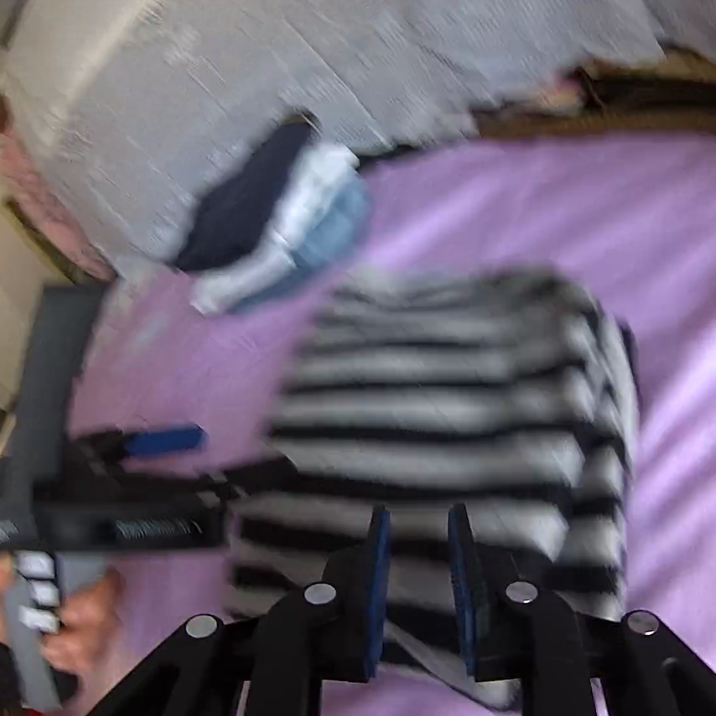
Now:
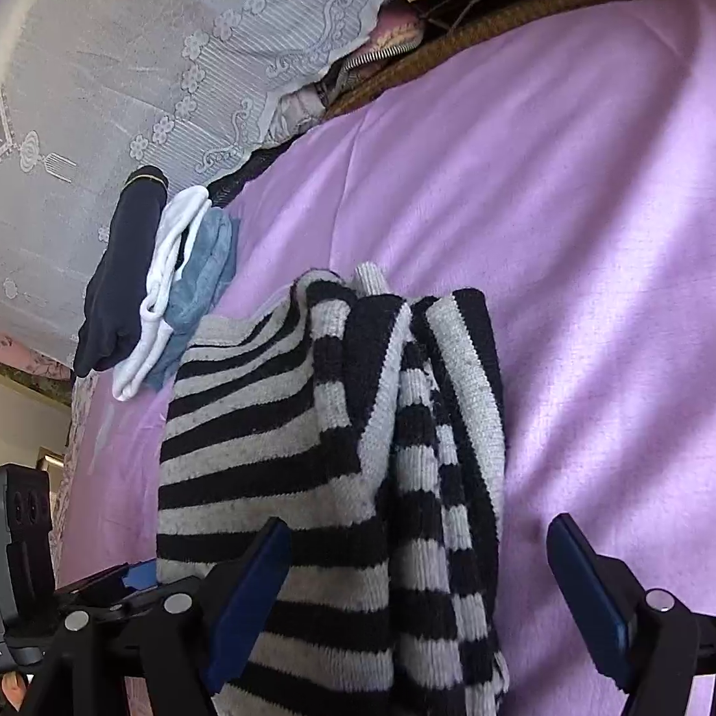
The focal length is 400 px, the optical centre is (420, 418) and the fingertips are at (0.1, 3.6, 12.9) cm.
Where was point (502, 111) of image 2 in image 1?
[655, 206]
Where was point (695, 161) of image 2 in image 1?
out of view
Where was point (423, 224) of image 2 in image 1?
[581, 265]
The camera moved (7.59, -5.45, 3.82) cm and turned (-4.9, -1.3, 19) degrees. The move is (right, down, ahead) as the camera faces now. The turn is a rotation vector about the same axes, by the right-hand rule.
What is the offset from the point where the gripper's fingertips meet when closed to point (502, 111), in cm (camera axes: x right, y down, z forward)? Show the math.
Match in image 1: (655, 206)
Lens distortion: too large to triangulate
Depth by eye ≈ 19.3 cm
Right of the camera ≈ 5.2 cm
Down from the camera ≈ -19.3 cm
Offset = (right, down, depth) − fingertips = (5.2, -19.3, 19.3) − (0.1, 3.6, 12.9) = (5.1, -22.9, 6.4) cm
Between the fingers? no
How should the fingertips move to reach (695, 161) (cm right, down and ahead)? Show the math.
Match in image 1: out of view, so can't triangulate
Depth by eye ≈ 11.8 cm
Right of the camera ≈ 12.3 cm
Down from the camera ≈ -11.5 cm
Offset = (right, down, depth) − fingertips = (12.3, -11.5, 11.8) − (0.1, 3.6, 12.9) = (12.2, -15.1, -1.1) cm
Between the fingers? no
